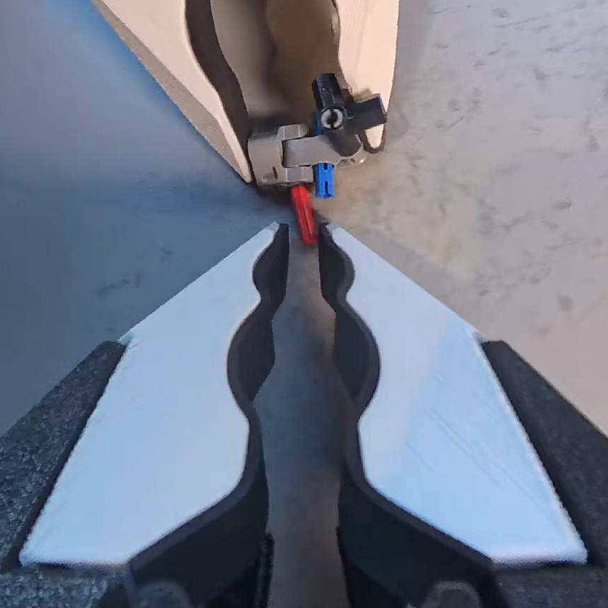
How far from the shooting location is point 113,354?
93mm

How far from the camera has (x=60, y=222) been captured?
0.177 m

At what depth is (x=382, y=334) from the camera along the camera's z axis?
9.8 centimetres

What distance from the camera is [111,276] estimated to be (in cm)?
17.0

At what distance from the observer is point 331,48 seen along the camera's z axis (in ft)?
0.532

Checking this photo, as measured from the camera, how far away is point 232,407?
8.3 centimetres

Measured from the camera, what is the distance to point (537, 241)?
0.142 metres

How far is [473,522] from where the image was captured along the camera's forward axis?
0.223ft
